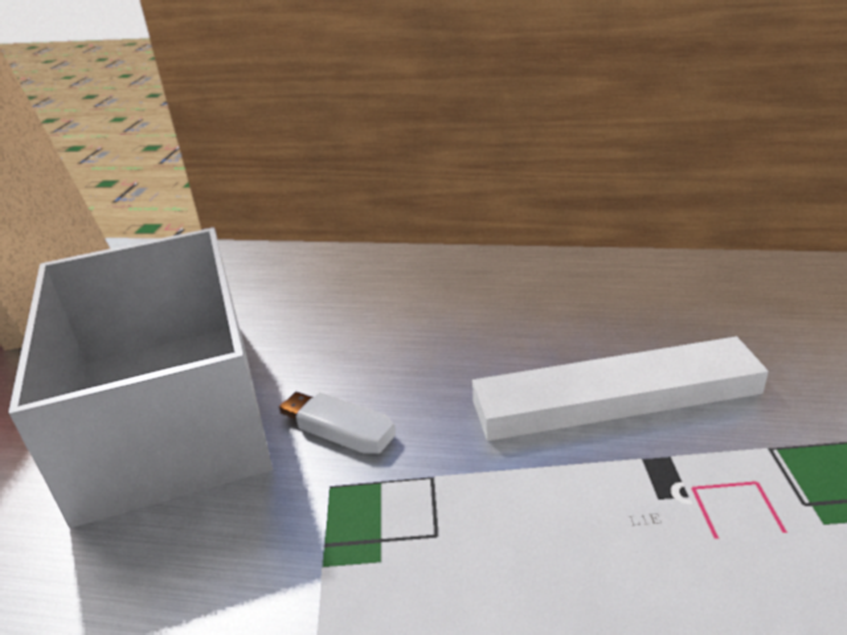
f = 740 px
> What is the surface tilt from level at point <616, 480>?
0 degrees
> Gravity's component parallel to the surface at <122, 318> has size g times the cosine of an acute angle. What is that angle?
0 degrees
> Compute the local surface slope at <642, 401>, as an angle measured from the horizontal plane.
90 degrees
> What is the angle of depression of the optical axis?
34 degrees
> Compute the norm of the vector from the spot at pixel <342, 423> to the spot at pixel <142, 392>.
3.1 inches
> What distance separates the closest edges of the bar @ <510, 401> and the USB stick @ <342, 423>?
1.4 inches
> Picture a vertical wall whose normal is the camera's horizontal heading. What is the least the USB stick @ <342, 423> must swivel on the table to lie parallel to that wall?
31 degrees
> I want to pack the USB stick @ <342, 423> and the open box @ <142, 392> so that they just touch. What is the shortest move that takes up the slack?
0.3 inches
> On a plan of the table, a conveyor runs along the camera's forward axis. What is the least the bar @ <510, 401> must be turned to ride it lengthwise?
83 degrees
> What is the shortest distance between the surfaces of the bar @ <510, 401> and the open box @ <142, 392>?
3.4 inches
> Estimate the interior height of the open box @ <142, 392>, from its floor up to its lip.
2.2 inches
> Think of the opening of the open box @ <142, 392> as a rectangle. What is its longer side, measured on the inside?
4.1 inches
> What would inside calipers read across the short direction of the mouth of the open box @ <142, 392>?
2.9 inches
